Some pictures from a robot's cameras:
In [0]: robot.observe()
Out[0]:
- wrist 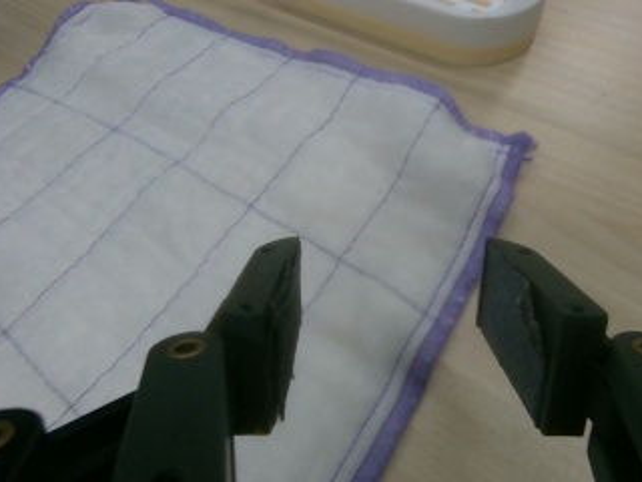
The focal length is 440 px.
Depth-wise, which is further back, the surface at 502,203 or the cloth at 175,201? cloth at 175,201
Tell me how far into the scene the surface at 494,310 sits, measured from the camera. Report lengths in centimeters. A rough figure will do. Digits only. 9
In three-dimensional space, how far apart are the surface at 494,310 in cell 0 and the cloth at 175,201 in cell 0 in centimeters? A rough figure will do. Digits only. 14
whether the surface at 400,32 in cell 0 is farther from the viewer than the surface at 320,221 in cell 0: Yes.
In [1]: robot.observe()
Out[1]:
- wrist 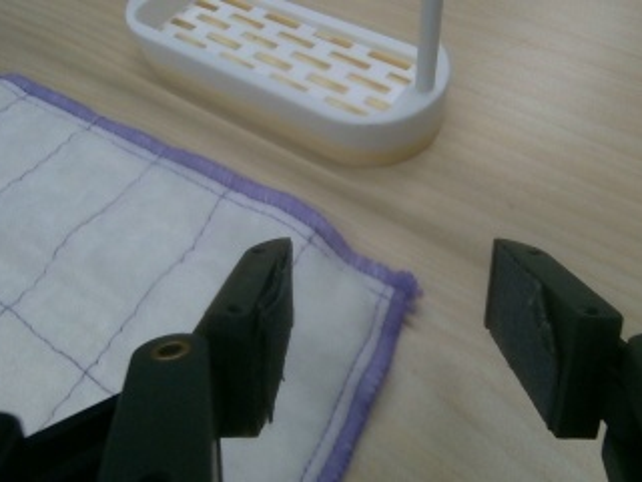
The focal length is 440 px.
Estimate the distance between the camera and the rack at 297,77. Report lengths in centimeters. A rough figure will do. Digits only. 20
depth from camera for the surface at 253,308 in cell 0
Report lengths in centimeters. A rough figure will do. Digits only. 7
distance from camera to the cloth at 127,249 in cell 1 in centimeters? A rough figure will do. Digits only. 18
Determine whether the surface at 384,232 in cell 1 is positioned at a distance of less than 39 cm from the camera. Yes.
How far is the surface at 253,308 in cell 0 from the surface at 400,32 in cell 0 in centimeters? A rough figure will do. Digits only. 19
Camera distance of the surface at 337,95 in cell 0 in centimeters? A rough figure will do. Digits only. 21
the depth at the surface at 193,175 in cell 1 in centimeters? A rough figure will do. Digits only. 19
